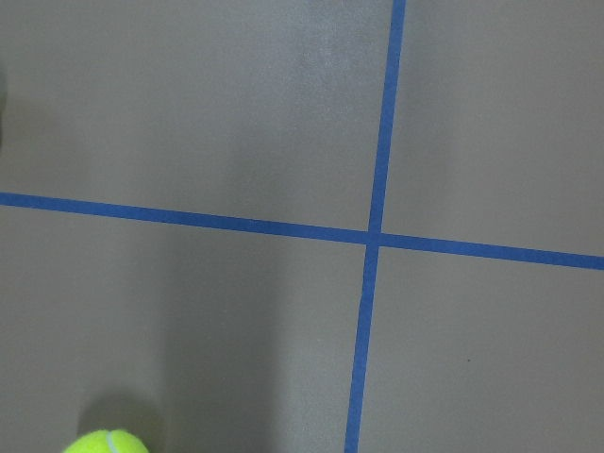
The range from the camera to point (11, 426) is 0.339m.
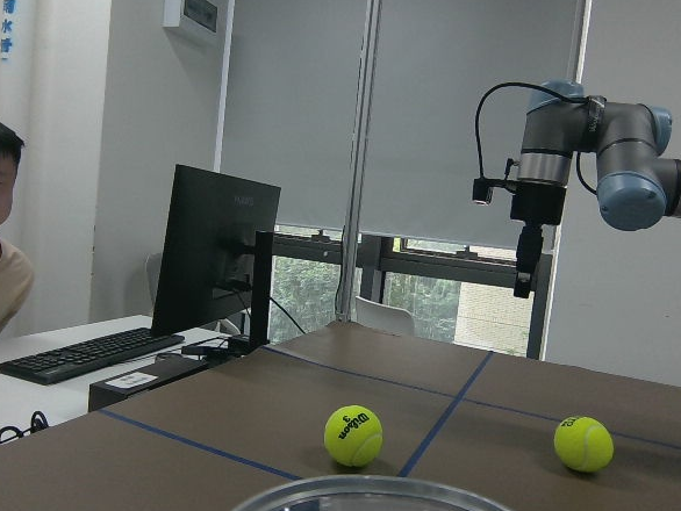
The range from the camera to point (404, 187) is 2.543m.
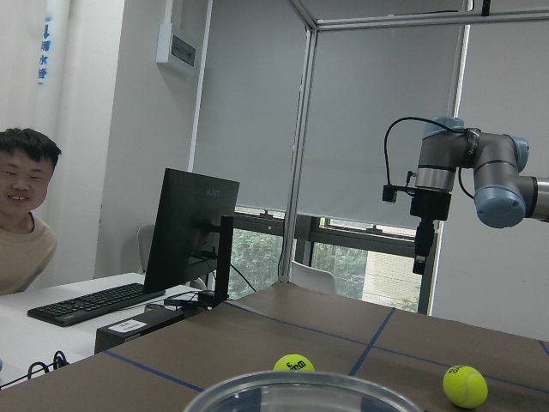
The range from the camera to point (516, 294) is 2.132m.
